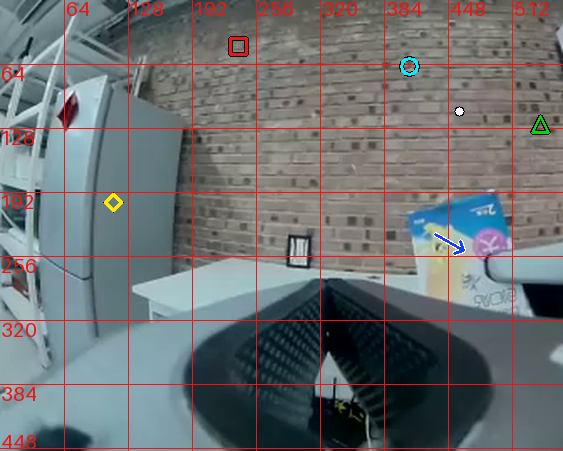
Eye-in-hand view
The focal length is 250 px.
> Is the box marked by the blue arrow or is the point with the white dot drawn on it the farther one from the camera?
The point with the white dot drawn on it, I'd say.
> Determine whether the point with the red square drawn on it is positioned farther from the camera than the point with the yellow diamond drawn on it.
yes
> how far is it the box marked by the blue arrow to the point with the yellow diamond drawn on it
Estimated: 126.3 cm.
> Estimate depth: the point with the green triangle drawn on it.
Approximately 73.7 cm.
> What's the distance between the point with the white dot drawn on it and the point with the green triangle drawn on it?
They're about 41.4 cm apart.
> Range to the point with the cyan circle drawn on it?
Roughly 94.3 cm.
